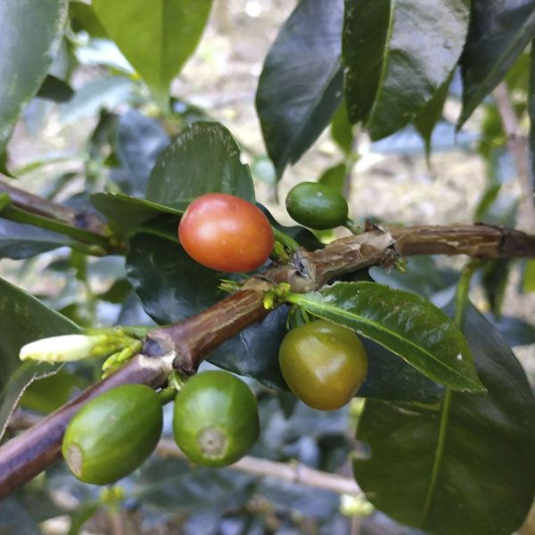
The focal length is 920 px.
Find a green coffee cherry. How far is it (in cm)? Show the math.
Pixel: (113, 434)
Endpoints: (72, 473), (155, 393)
Span in the image = √((155 - 72)² + (473 - 393)²) = 115 px
True span ≈ 1.5 cm
Distance = focal length · true span / span in the image = 920 · 1.5 / 115 = 12.0 cm
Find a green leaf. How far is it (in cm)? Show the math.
Pixel: (399, 328)
Endpoints: (292, 294), (483, 389)
Span in the image = √((483 - 292)² + (389 - 294)²) = 213 px
True span ≈ 3.1 cm
Distance = focal length · true span / span in the image = 920 · 3.1 / 213 = 13.4 cm
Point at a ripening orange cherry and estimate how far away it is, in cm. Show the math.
Pixel: (226, 233)
Endpoints: (181, 218), (272, 249)
Span in the image = √((272 - 181)² + (249 - 218)²) = 96 px
True span ≈ 1.4 cm
Distance = focal length · true span / span in the image = 920 · 1.4 / 96 = 13.4 cm
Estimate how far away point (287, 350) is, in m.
0.137
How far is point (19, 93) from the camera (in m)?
0.142
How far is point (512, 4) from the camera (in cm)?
16.3
